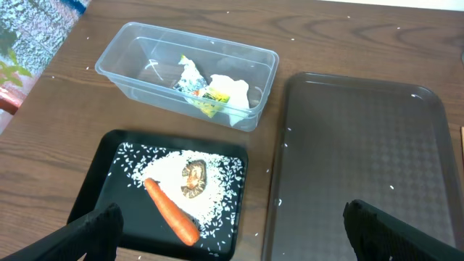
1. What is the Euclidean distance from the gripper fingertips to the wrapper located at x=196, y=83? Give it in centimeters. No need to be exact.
Close to 42 centimeters.
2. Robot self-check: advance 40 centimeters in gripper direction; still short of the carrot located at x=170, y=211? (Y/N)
N
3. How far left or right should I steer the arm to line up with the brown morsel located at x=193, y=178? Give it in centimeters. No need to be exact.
7 centimeters to the left to line up with the brown morsel located at x=193, y=178.
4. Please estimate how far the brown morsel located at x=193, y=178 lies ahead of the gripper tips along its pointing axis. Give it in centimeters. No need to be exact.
25 centimeters in the pointing direction.
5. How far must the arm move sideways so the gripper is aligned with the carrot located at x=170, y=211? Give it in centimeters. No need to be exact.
Best guess: 10 centimeters to the left.
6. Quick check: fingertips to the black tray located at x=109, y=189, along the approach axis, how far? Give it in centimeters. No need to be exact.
Roughly 26 centimeters ahead of the tips.
